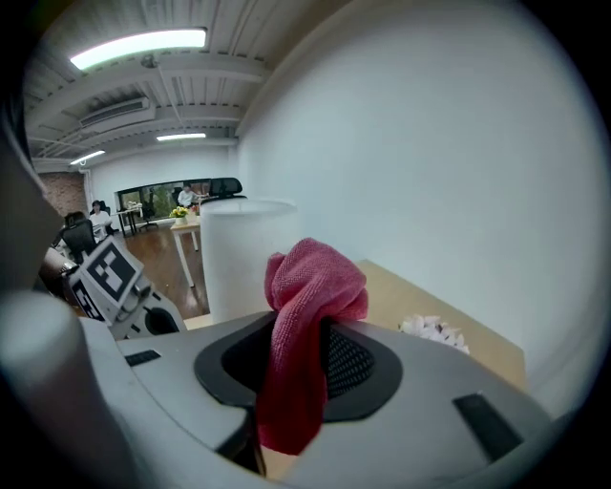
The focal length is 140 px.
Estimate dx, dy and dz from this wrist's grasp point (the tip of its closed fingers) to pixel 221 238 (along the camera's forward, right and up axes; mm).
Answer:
(14, -64, 57)

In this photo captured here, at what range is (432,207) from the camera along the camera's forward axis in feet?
1.649

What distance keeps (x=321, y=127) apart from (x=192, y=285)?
7.065 ft

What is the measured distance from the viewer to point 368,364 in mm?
50

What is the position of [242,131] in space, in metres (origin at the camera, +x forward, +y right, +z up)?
(2.623, -1.298, 2.510)

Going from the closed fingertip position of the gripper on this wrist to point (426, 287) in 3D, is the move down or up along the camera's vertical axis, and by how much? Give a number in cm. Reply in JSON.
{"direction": "down", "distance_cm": 17.4}

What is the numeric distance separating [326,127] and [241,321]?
4.125 ft

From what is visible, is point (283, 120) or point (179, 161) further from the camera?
point (179, 161)

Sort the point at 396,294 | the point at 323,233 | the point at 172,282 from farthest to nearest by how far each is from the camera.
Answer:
the point at 172,282
the point at 323,233
the point at 396,294

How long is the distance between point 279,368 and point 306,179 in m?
1.309

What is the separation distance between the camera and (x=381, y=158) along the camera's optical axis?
652 mm

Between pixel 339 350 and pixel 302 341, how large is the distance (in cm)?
2.5

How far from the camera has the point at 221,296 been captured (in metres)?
0.141

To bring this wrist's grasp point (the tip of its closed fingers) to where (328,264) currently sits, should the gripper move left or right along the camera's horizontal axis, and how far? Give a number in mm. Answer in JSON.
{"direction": "right", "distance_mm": 26}

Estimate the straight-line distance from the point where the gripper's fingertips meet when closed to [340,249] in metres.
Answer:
0.975

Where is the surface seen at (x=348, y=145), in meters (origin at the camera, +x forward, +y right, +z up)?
(0.797, 0.310, 0.627)

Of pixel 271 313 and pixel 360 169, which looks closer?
pixel 271 313

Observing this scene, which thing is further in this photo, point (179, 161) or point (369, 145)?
point (179, 161)

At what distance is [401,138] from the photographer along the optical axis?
0.534 m

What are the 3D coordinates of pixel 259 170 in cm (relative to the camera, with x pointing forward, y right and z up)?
(209.5, -66.0, 115.1)

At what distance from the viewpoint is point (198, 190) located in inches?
144.14

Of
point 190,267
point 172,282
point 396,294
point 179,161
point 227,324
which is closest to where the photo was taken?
point 227,324

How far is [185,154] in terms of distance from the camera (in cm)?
312.6

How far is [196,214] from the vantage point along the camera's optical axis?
1310 mm

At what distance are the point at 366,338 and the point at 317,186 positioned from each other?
117.6 cm

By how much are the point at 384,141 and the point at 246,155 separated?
2.713 meters

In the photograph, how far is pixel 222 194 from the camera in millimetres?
1269
